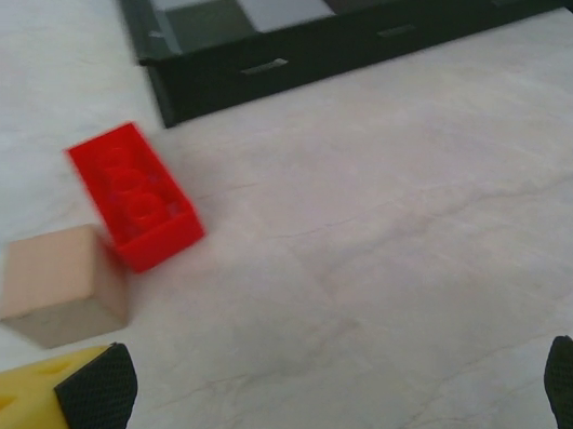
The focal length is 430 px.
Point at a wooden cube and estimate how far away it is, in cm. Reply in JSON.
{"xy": [63, 296], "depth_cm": 13.6}
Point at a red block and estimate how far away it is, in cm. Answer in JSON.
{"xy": [149, 216], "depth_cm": 16.2}
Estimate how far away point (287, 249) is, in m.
0.181
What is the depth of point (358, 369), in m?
0.152
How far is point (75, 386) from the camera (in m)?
0.074
